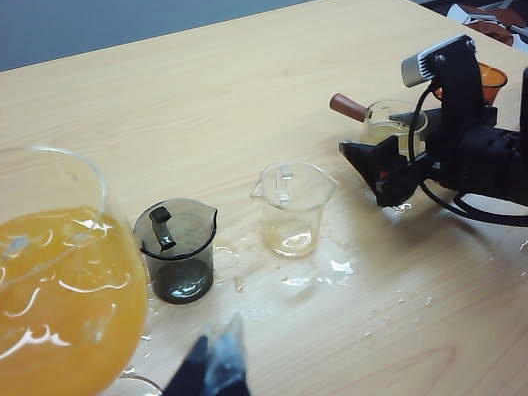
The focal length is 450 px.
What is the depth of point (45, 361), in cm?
15.6
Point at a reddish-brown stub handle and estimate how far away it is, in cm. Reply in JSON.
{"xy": [342, 104], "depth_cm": 48.9}
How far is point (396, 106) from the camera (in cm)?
47.2
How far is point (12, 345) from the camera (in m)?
0.15
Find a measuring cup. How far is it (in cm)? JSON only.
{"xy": [175, 231], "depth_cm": 34.2}
